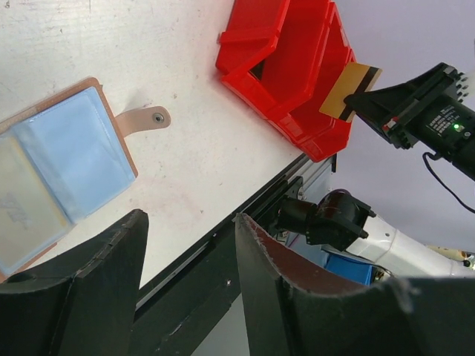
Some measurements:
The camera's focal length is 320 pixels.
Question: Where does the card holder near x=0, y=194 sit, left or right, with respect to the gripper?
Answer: left

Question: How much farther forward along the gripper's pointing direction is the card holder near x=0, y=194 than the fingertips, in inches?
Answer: 2

